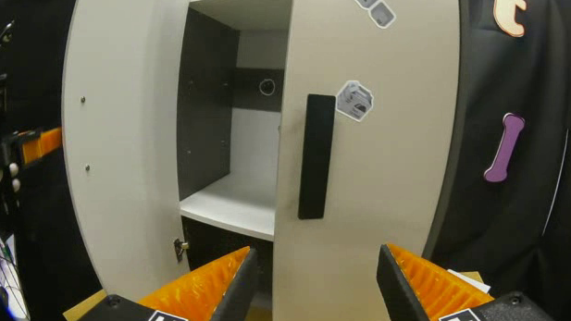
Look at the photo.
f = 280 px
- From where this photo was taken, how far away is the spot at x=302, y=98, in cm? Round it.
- 29 cm
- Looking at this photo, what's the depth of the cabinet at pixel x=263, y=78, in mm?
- 723 mm
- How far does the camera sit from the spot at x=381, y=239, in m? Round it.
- 0.36 m
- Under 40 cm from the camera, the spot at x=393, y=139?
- Yes
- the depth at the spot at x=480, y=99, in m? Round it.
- 0.77 m
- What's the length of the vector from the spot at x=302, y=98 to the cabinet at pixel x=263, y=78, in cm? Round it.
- 47 cm
